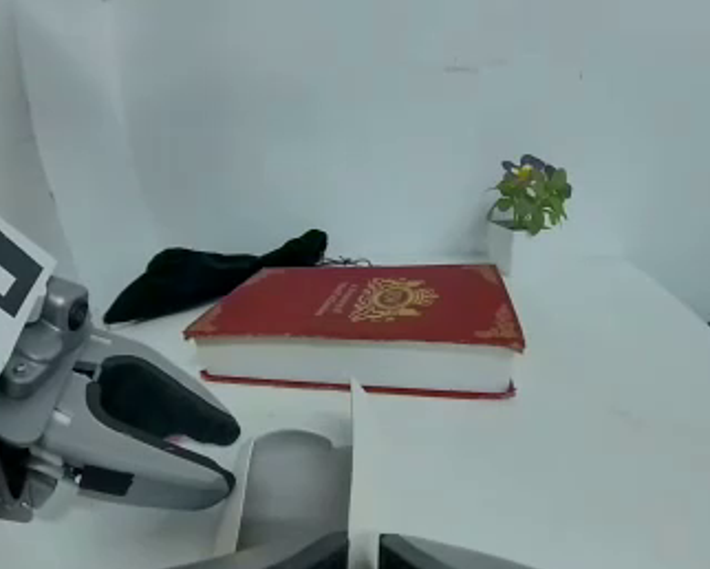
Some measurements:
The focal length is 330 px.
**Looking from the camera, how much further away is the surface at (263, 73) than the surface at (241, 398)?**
about 23 cm

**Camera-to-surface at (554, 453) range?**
about 17 cm

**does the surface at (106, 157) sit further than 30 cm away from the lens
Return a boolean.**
true

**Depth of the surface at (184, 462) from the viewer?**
about 14 cm

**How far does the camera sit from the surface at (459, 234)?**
about 53 cm

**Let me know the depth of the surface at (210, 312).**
about 30 cm

